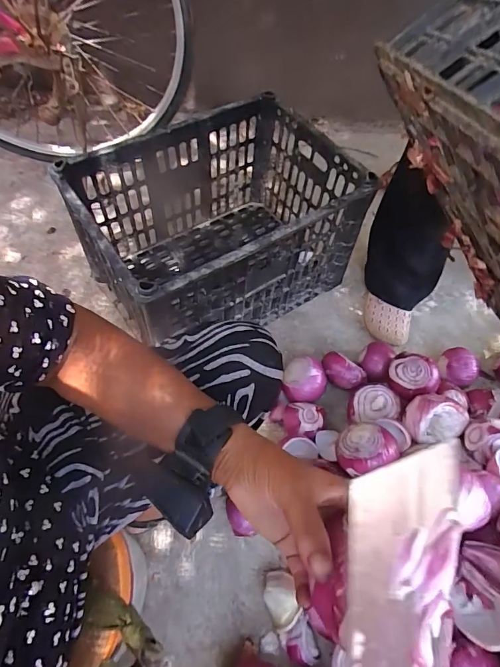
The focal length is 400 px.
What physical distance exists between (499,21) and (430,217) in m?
0.479

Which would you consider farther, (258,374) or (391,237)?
(391,237)

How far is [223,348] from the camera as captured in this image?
373 millimetres

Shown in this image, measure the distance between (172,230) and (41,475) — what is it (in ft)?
2.236

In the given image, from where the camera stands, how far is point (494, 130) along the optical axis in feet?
0.703

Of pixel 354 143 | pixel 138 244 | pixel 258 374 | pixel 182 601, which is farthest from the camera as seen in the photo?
pixel 354 143

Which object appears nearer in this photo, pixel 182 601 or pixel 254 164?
pixel 182 601

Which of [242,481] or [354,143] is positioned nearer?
[242,481]

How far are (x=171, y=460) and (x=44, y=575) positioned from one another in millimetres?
129

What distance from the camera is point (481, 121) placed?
22.3 cm

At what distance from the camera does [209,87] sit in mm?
1367

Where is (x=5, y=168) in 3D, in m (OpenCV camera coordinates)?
(-0.624, -0.421, 1.018)

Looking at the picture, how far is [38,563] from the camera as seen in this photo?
1.031 feet

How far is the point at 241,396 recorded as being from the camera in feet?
1.228

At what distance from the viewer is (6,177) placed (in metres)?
1.001

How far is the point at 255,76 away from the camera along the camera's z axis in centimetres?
131.8

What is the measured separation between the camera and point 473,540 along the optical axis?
0.571 meters

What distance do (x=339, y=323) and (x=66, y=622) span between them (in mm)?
702

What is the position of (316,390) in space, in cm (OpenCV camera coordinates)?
(12.1, 10.3, 72.4)

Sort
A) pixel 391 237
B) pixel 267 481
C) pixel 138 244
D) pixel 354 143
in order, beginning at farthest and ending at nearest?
pixel 354 143, pixel 138 244, pixel 391 237, pixel 267 481

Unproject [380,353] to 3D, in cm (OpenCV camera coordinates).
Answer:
(25.5, 4.0, 77.9)

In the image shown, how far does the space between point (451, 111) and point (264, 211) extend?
774 millimetres

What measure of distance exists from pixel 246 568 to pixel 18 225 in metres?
0.890
